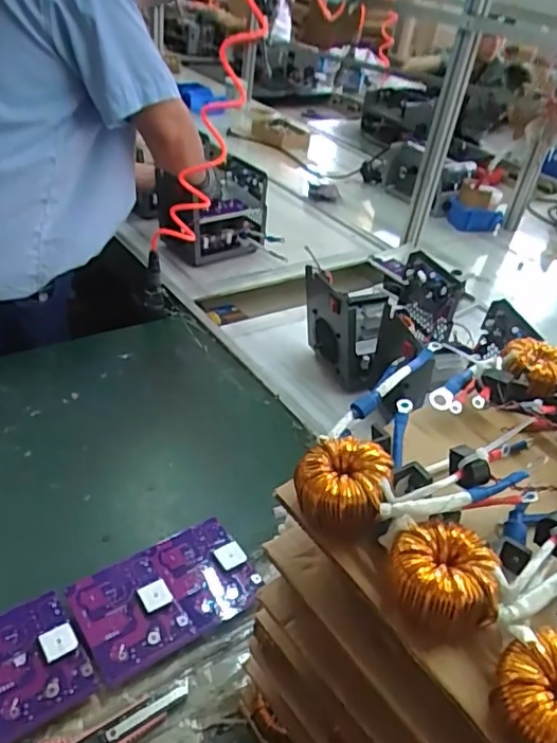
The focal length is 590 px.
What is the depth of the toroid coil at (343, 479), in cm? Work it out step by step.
Opposite edges: (345, 436), (345, 535)
Real span: about 6.4 cm
Span in pixels = 535 - 436 = 99 px
Depth = focal length * real span / span in pixels = 590 * 6.4 / 99 = 38.1 cm
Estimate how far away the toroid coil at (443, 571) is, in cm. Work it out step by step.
Opposite edges: (444, 520), (445, 638)
Real span: about 6.7 cm
Span in pixels = sqrt((445 - 444)^2 + (638 - 520)^2) = 118 px
Depth = focal length * real span / span in pixels = 590 * 6.7 / 118 = 33.5 cm
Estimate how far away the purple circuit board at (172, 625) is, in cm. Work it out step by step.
Opposite edges: (83, 642), (245, 555)
Real span: about 21.0 cm
Span in pixels = sqrt((245 - 83)^2 + (642 - 555)^2) = 184 px
Depth = focal length * real span / span in pixels = 590 * 21.0 / 184 = 67.3 cm
